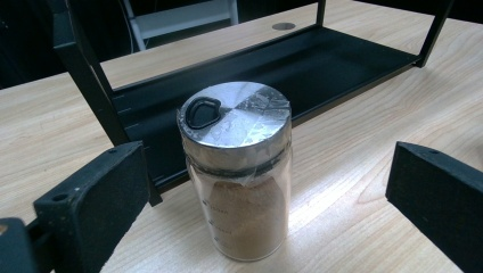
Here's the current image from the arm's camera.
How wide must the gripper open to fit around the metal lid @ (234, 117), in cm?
About 4.8 centimetres
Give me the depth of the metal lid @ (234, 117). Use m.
About 0.109 metres
